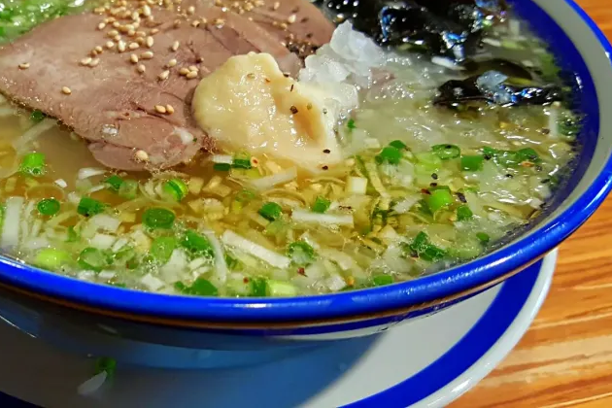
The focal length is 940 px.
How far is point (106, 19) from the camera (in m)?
0.264
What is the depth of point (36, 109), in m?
0.235
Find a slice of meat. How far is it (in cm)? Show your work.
Pixel: (132, 68)
Edges: (1, 91), (278, 33)
Apparent size = sqrt((278 - 1)**2 + (91 - 33)**2) = 283 px
True size ~ 7.5 cm
Depth = focal length * true size / apparent size = 940 * 7.5 / 283 = 24.9 cm
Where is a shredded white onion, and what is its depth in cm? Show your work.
Pixel: (255, 250)
Edges: (223, 235), (289, 264)
Apparent size = sqrt((289 - 223)**2 + (264 - 235)**2) = 72 px
True size ~ 1.5 cm
Depth = focal length * true size / apparent size = 940 * 1.5 / 72 = 19.6 cm
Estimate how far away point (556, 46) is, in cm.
25.5
